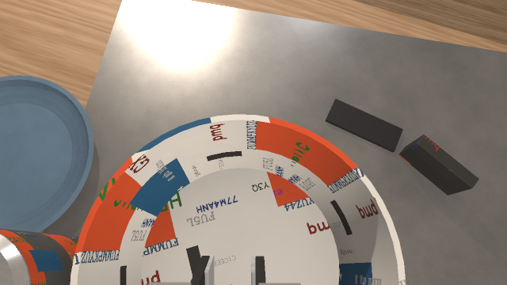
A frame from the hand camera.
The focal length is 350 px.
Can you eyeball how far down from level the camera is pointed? 73 degrees
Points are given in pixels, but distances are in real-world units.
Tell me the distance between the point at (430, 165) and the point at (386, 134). 4.3 centimetres
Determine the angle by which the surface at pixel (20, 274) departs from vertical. 45 degrees
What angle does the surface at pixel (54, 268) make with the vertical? 0 degrees
